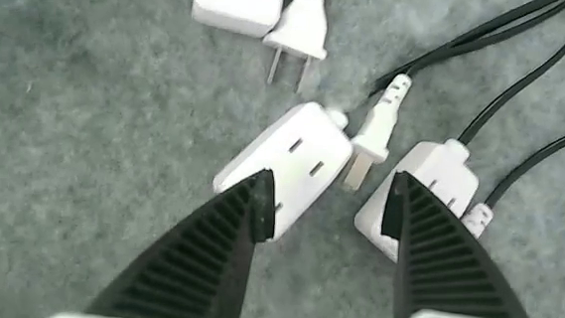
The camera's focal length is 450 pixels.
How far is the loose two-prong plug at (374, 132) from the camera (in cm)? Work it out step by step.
Actual size ≈ 4.8 cm
Edge pixels: (356, 189), (391, 81)
Size in the image = √((391 - 356)² + (189 - 81)²) = 114 px
Depth = focal length × actual size / size in the image = 450 × 4.8 / 114 = 18.9 cm
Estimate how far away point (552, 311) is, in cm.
22.0
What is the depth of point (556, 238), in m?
0.220
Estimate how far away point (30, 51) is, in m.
0.156
